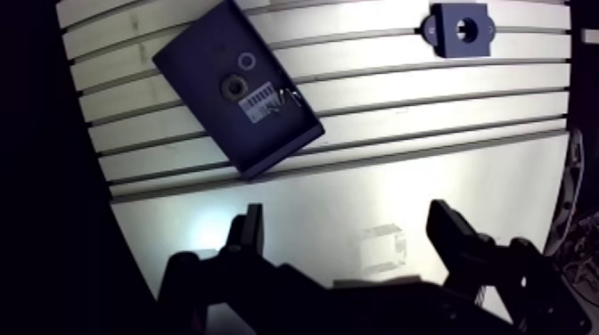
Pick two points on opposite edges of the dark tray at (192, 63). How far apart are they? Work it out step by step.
Physical size ≈ 12.9 cm
Edge pixels: (199, 120), (279, 62)
Size in pixels = √((279 - 199)² + (120 - 62)²) = 99 px
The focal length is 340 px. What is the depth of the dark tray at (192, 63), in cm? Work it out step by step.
Depth = focal length · physical size / size in pixels = 340 · 12.9 / 99 = 44.3 cm
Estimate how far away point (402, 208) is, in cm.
50.7
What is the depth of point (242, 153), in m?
0.467
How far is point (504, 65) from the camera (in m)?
0.422
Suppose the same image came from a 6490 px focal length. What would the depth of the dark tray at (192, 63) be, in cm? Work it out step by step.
Depth = focal length · physical size / size in pixels = 6490 · 12.9 / 99 = 845.7 cm
